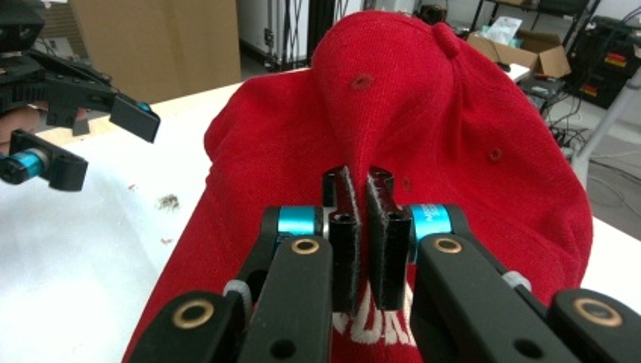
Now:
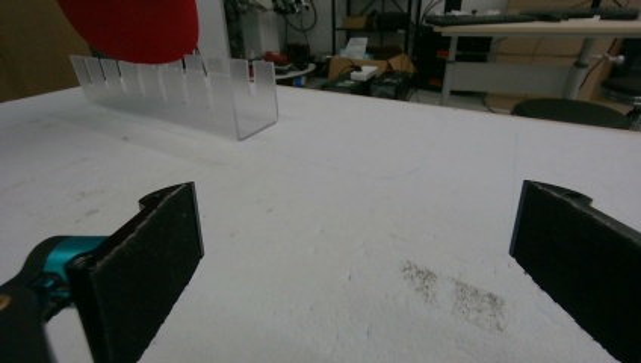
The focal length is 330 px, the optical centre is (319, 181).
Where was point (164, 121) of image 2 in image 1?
hidden
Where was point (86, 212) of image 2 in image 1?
out of view
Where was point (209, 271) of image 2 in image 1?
out of view
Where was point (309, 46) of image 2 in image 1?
[446, 11]
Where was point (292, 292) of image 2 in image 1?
out of view
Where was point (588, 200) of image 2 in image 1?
on the gripper
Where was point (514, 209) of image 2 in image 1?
out of view
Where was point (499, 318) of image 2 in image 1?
out of view
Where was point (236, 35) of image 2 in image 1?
out of view
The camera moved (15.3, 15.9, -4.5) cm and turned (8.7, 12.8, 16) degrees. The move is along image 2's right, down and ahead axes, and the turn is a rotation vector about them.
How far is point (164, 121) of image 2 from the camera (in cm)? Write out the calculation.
In image 1: hidden, so can't triangulate
Depth ≈ 39.5 cm
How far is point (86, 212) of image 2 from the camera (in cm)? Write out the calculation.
In image 1: out of view, so can't triangulate
Depth ≈ 23.4 cm
